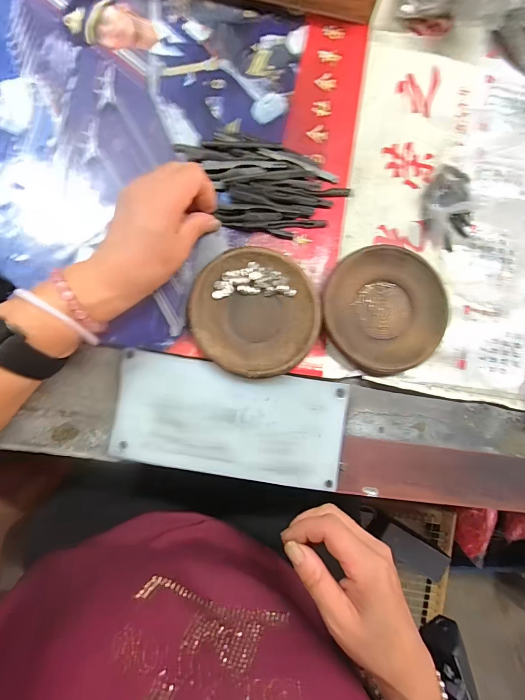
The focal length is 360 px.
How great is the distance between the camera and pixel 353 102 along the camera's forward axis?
1.171 feet

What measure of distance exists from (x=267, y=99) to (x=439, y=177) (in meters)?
0.185

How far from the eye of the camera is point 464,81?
1.210 feet

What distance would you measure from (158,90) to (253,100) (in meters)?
0.091

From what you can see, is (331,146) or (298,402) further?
(331,146)

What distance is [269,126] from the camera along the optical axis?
35.2 cm

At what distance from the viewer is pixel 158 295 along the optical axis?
32.7 cm

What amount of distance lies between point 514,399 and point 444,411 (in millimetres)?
62

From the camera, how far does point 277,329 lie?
32.2 cm

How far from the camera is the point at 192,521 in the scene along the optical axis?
389mm

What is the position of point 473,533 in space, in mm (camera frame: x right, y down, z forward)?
(487, 423, 834)

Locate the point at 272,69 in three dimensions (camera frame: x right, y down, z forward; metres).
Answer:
(0.010, -0.276, 0.356)

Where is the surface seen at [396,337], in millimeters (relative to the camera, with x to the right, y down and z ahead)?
(122, -11, 330)

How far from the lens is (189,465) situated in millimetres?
313

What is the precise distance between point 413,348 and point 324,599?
21.3 centimetres

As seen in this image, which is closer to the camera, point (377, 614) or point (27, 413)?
point (377, 614)

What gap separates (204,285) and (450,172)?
26.4cm

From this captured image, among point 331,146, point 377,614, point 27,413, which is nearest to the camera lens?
point 377,614

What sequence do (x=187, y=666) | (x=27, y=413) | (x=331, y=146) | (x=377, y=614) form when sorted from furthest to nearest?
(x=331, y=146) > (x=27, y=413) > (x=377, y=614) > (x=187, y=666)

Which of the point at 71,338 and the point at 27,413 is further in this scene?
the point at 27,413

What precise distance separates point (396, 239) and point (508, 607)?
3.541 ft

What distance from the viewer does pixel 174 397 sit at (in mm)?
314

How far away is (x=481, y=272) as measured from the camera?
0.355m
